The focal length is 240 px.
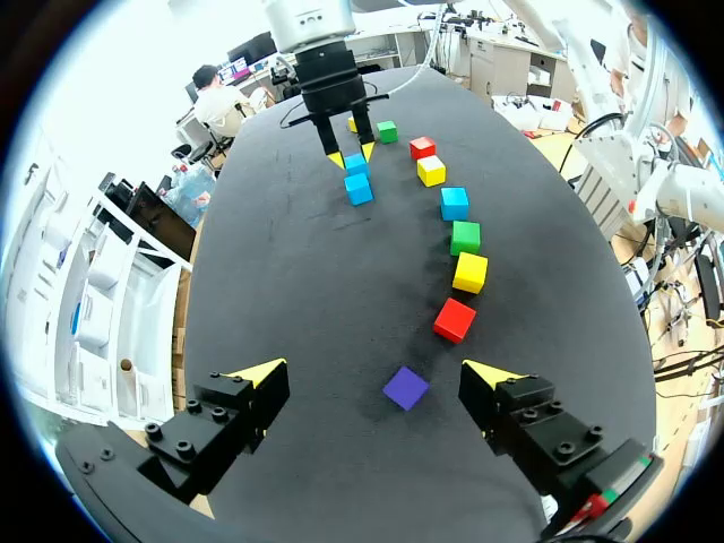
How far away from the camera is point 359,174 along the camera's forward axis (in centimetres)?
31.4

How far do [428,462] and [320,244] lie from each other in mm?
289

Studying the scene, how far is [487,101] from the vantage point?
1.50m

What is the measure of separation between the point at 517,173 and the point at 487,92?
1.98 m

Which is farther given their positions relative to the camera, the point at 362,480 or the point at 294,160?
the point at 294,160

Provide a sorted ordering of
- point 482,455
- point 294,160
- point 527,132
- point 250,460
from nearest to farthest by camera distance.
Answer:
point 482,455, point 250,460, point 294,160, point 527,132

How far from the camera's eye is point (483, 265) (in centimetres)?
22.5

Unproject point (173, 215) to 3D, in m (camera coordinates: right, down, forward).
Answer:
(-1.531, -0.472, 1.308)

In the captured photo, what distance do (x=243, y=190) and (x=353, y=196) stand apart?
268mm

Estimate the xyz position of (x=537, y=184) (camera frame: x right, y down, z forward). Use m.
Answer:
(0.257, -0.143, 0.286)

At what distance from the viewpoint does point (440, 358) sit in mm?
223

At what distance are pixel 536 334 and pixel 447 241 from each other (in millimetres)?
152

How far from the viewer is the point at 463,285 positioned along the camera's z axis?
234 millimetres

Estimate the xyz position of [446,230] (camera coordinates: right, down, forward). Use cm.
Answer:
(9.1, -5.8, 28.4)

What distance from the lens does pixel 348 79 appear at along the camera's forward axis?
0.20 metres

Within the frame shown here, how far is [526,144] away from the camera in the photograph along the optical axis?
329 mm

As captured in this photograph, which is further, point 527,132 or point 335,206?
point 527,132

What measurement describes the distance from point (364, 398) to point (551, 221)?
32.8cm

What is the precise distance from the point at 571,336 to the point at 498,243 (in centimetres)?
14.6

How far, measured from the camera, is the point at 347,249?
0.30 metres

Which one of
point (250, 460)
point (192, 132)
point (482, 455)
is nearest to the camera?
point (482, 455)

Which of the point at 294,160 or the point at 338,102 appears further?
the point at 294,160

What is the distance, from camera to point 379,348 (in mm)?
239
